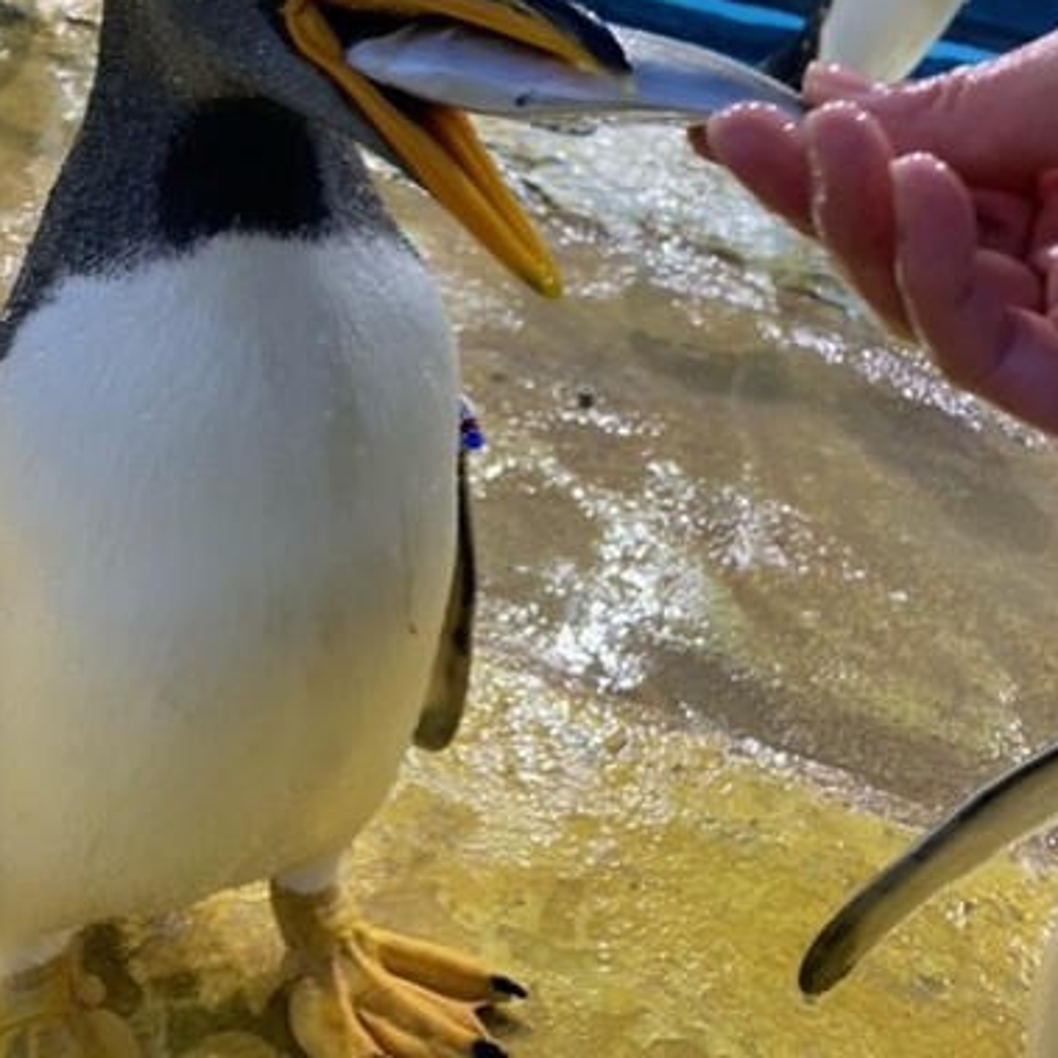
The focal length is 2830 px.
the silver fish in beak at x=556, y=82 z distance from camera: 68 cm.
